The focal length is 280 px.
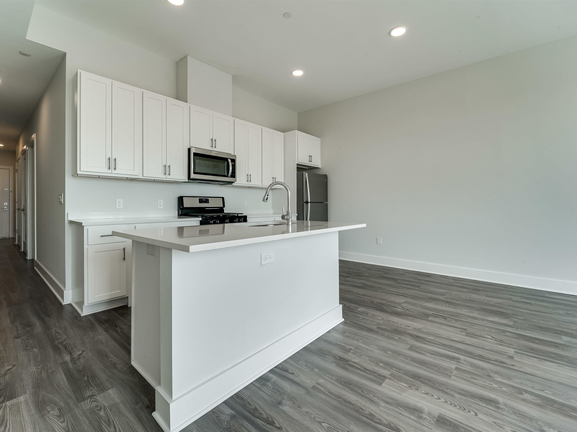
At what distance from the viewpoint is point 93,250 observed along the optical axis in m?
2.55

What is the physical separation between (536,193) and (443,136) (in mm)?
1344

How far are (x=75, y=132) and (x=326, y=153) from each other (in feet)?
13.0

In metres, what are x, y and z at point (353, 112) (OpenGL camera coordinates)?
(1.15, 1.87, -5.08)

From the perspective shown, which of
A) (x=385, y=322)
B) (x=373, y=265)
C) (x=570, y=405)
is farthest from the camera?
(x=373, y=265)

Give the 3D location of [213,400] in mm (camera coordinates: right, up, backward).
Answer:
(-382, -934, -1404)

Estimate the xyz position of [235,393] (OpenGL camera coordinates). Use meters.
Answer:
(-0.29, -0.96, -1.50)

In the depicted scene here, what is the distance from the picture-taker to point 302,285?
2.06m

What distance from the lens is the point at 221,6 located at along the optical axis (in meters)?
2.67

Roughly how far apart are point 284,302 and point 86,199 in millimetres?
2481

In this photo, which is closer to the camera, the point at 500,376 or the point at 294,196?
the point at 500,376

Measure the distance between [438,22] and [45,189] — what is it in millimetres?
5213

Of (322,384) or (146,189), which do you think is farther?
(146,189)

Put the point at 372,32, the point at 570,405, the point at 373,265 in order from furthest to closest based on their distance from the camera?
the point at 373,265 → the point at 372,32 → the point at 570,405

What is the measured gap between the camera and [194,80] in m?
3.65

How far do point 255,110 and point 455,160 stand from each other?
10.8 feet

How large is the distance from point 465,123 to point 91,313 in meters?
5.04

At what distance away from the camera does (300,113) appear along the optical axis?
19.3 feet

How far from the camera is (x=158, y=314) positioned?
4.58 ft

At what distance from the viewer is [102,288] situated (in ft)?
8.55

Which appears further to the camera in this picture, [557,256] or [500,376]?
[557,256]

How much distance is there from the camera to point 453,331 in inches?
91.5

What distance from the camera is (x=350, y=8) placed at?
275 centimetres
